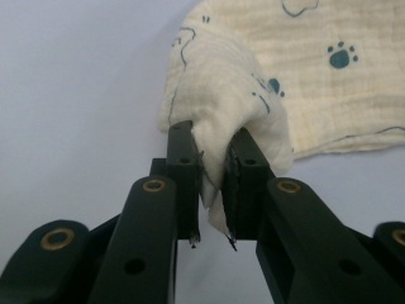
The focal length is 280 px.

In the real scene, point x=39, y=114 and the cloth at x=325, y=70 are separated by 18 cm, point to point.
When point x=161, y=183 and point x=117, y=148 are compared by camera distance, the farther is point x=117, y=148.
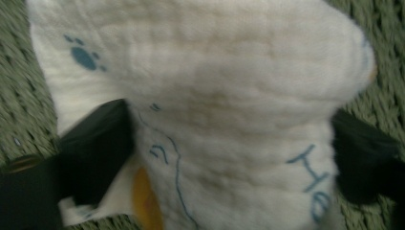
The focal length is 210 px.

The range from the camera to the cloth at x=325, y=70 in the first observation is 18 cm.
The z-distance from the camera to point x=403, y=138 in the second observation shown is 11 cm.
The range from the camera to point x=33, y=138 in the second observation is 11 cm.
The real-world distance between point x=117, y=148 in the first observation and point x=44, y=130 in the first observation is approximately 4 cm.
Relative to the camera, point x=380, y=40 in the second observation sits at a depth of 10 cm.
